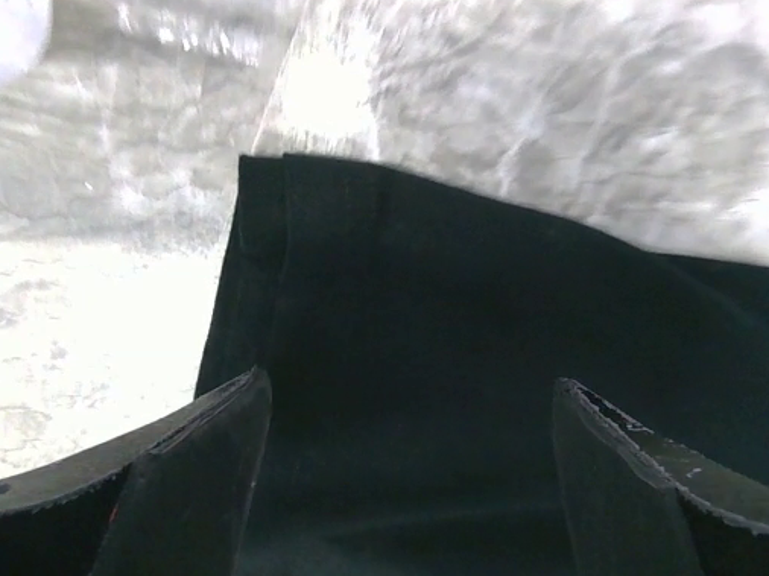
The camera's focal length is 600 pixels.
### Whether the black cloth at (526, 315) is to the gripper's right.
Yes

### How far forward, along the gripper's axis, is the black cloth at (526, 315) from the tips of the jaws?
Roughly 0.026 metres.

